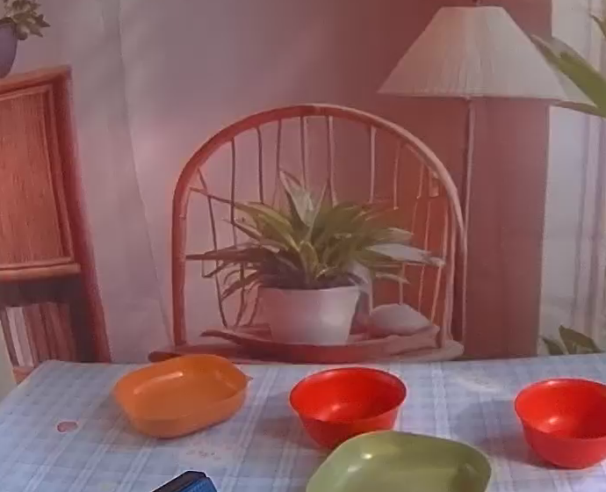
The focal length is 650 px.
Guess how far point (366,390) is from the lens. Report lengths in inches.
Maybe 27 inches.

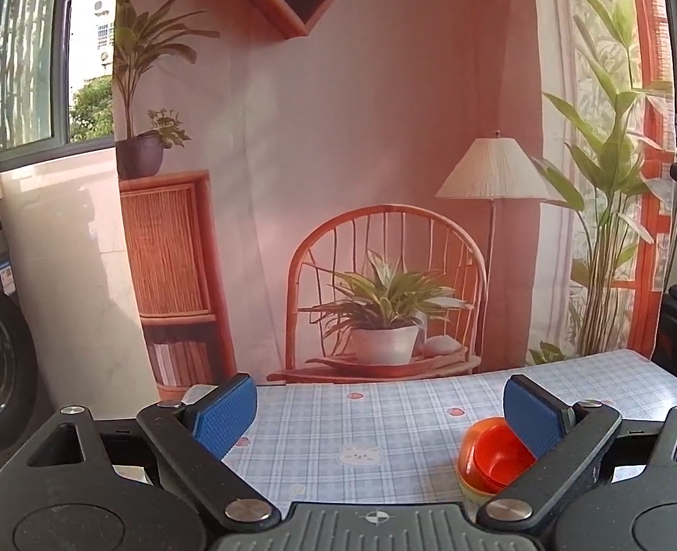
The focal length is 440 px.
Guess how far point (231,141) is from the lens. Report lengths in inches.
Maybe 31 inches.

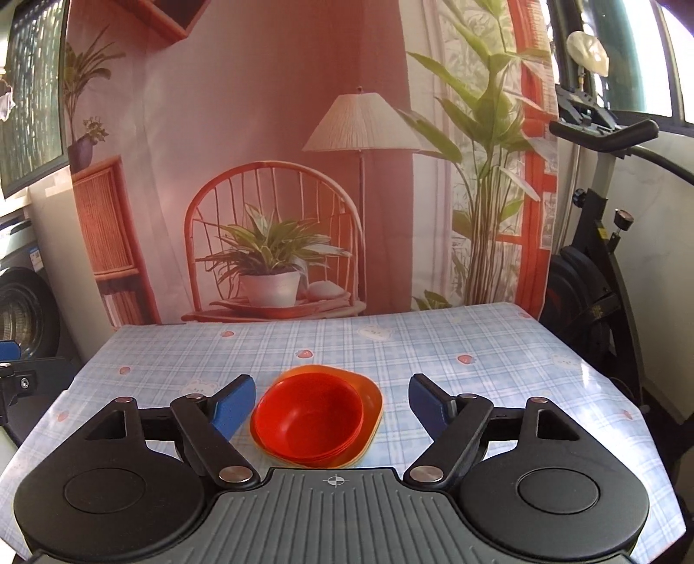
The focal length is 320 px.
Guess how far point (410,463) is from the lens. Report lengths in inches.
Maybe 13 inches.

